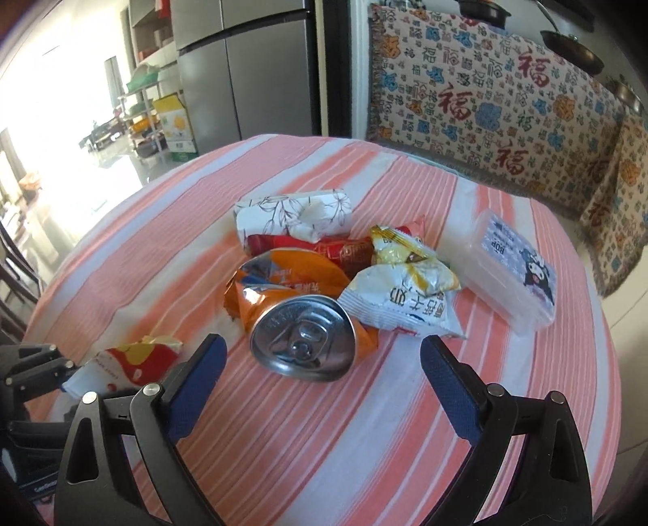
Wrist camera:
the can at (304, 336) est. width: 4.8 cm
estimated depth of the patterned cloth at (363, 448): 10.2 cm
